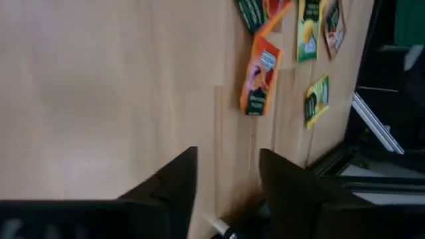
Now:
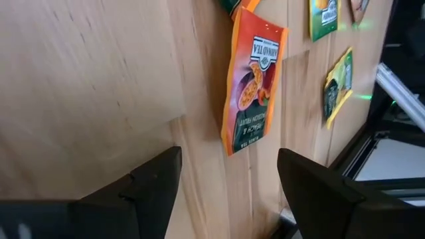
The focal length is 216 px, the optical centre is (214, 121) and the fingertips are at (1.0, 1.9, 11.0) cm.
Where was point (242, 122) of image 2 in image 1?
[252, 97]
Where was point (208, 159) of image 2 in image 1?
[228, 119]
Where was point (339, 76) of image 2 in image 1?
[318, 92]
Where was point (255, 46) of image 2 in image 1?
[263, 55]
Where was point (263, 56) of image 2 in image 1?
[267, 63]
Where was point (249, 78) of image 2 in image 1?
[258, 72]
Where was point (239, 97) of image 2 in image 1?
[251, 82]
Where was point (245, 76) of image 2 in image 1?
[256, 70]
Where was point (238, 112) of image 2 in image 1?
[250, 91]
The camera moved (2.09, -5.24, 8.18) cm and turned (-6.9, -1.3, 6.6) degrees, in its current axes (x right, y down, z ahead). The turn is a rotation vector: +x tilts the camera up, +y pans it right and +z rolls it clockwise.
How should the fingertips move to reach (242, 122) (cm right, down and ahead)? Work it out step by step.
In image 1: (252, 97)
Lens distortion: small
Corrected for the turn = (252, 97) rotated by (6.9, 1.3, -6.6) degrees = (253, 65)
Disparity in y = 65 − 122 = -57 px
Pixels from centre = 65 − 121 = -56 px
Depth = (focal length × move down − pixels from centre × move ahead) / disparity = (216 × (-5.24) − (-56) × 8.18) / (-57) = (-1131.84 − (-458.08)) / (-57) = -673.76 / (-57) = 11.8 cm
Right of the camera = (x − centre x) × depth / focal length = (242 − 214) × 11.8 / 216 = 1.5 cm
Down from the camera = (y − centre y) × depth / focal length = (122 − 121) × 11.8 / 216 = 0.1 cm
Offset = (right, down, depth) − fingertips = (1.5, 0.1, 11.8) − (1.0, 1.9, 11.0) = (0.5, -1.8, 0.8) cm
Between the fingers? maybe
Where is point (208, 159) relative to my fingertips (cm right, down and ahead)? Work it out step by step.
In image 1: (228, 119)
Lens distortion: small
Corrected for the turn = (228, 119) rotated by (6.9, 1.3, -6.6) degrees = (231, 91)
Disparity in y = 91 − 159 = -68 px
Pixels from centre = 91 − 121 = -30 px
Depth = (focal length × move down − pixels from centre × move ahead) / disparity = (216 × (-5.24) − (-30) × 8.18) / (-68) = (-1131.84 − (-245.4)) / (-68) = -886.44 / (-68) = 13.0 cm
Right of the camera = (x − centre x) × depth / focal length = (208 − 214) × 13.0 / 216 = -0.4 cm
Down from the camera = (y − centre y) × depth / focal length = (159 − 121) × 13.0 / 216 = 2.3 cm
Offset = (right, down, depth) − fingertips = (-0.4, 2.3, 13.0) − (1.0, 1.9, 11.0) = (-1.4, 0.4, 2.0) cm
Between the fingers? no
